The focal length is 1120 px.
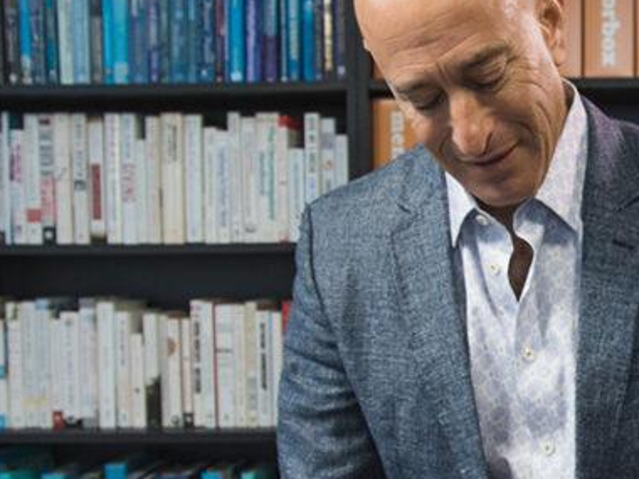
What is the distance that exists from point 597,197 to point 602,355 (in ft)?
0.56

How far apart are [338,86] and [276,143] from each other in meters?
0.18

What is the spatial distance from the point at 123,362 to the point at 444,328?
146 cm

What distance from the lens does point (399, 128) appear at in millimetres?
2353

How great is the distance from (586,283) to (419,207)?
0.20 meters

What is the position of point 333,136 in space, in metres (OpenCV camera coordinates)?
(0.04, -0.21, 2.43)

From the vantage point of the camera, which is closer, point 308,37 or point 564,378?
point 564,378

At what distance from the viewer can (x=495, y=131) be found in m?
1.08

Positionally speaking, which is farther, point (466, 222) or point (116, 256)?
point (116, 256)

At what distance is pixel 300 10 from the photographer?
245cm

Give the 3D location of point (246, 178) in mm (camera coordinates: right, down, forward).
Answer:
(-146, -123, 2460)

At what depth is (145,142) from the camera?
250 centimetres

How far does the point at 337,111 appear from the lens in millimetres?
2586

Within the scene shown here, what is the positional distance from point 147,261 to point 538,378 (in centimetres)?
176

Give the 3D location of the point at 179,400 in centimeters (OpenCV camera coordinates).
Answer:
(-29, 35, 246)

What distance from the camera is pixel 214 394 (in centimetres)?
244

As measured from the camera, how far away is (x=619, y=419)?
1.08 meters

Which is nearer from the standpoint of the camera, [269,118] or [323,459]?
[323,459]

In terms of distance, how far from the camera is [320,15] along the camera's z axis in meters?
2.44

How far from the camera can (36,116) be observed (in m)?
2.55

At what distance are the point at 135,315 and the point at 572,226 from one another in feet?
4.88
